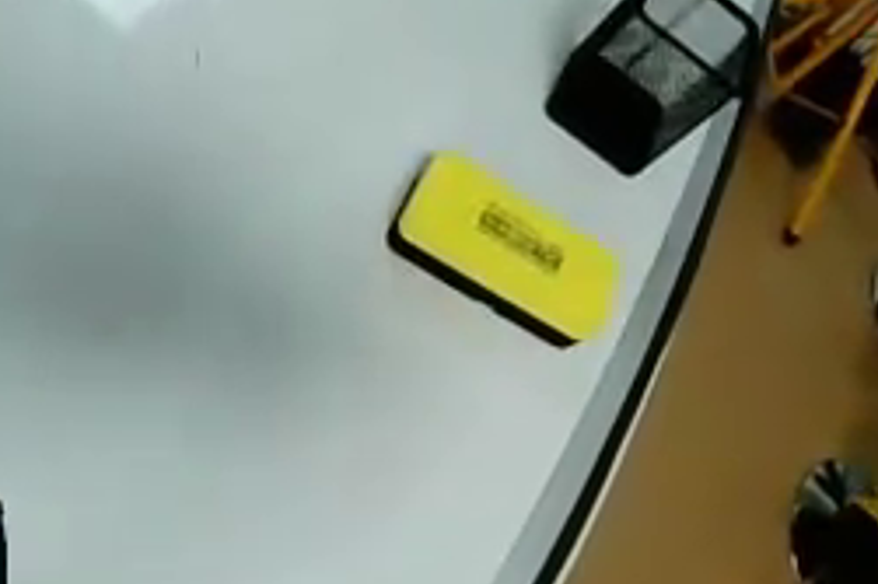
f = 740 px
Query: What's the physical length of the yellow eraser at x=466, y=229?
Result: It's about 0.112 meters long.
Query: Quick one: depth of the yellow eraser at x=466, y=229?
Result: Close to 0.335 meters.
